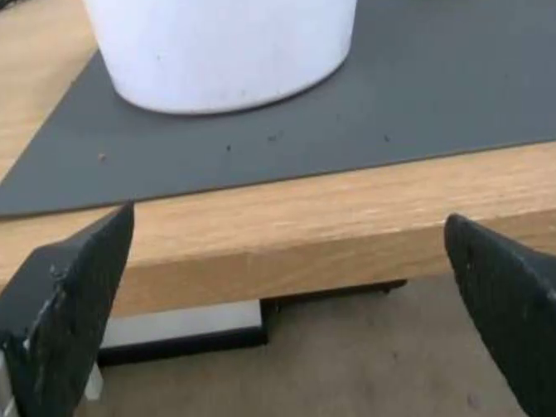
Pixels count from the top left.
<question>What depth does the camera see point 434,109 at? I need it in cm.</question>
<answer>26.3 cm.</answer>
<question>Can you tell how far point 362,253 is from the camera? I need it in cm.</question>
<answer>19.7 cm.</answer>
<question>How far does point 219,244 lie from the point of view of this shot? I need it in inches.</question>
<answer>7.6 in.</answer>
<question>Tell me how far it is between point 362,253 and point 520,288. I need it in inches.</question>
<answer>4.1 in.</answer>
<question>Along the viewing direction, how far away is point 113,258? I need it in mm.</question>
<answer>112 mm.</answer>
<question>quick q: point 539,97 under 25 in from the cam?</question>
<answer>Yes.</answer>
